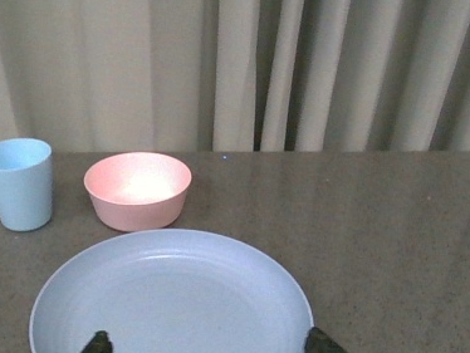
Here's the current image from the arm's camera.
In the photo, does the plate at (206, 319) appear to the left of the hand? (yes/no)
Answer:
No.
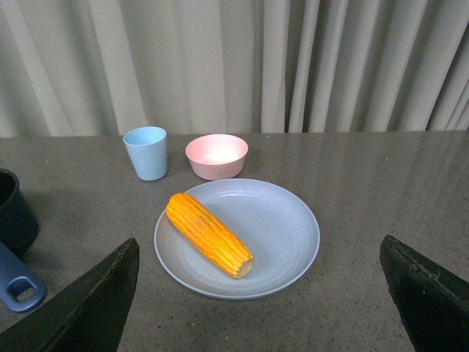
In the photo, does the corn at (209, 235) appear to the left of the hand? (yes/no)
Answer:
Yes.
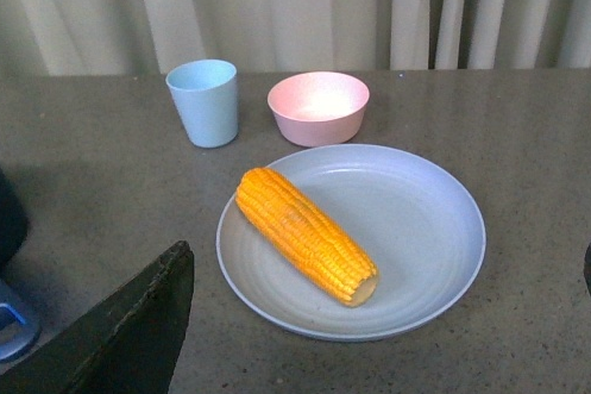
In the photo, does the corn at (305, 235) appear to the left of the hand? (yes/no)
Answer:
Yes.
